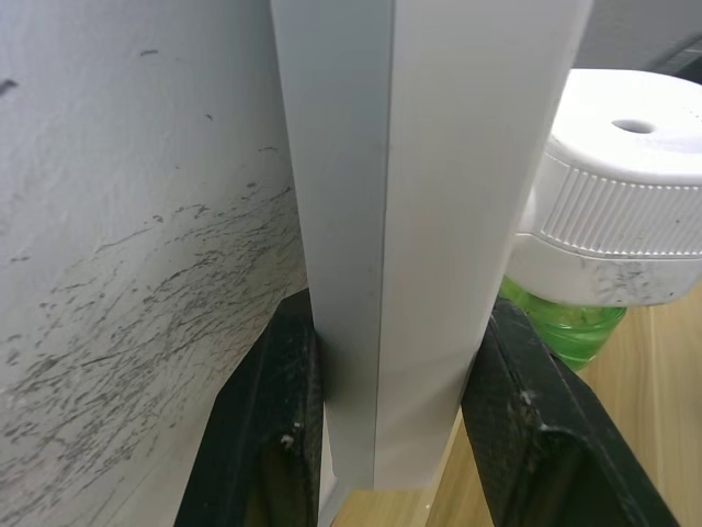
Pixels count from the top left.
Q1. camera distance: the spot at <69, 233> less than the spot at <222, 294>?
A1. yep

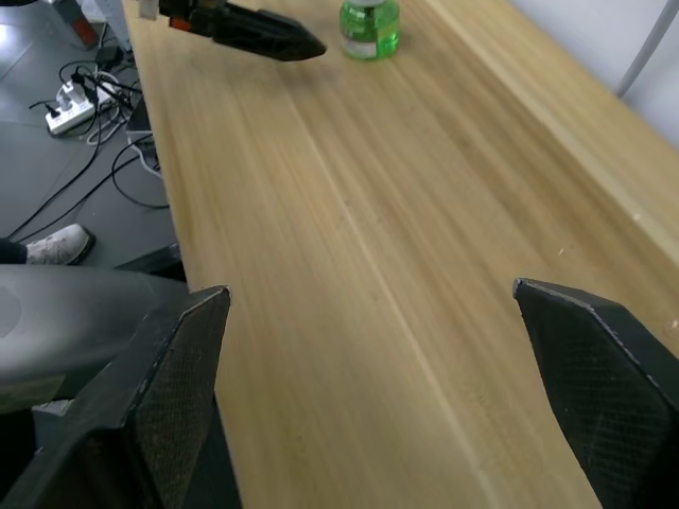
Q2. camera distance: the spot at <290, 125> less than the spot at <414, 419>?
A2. nope

